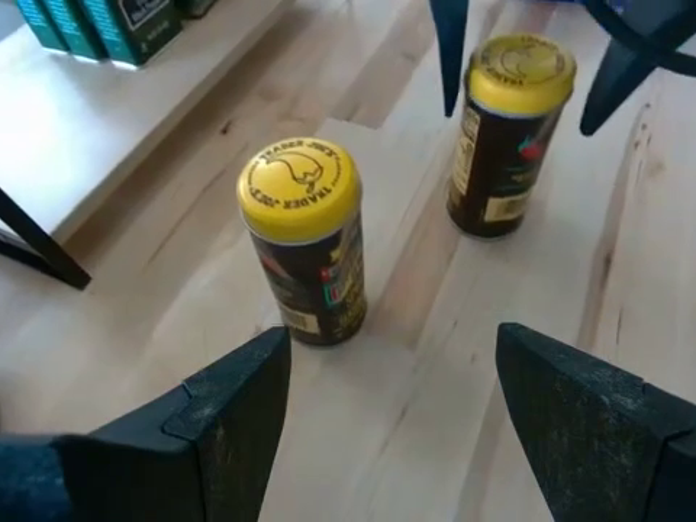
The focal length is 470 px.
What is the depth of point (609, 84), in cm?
21.0
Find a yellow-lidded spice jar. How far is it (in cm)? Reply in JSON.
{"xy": [299, 187], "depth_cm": 17.7}
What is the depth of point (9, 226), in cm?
23.6
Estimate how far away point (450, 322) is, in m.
0.26
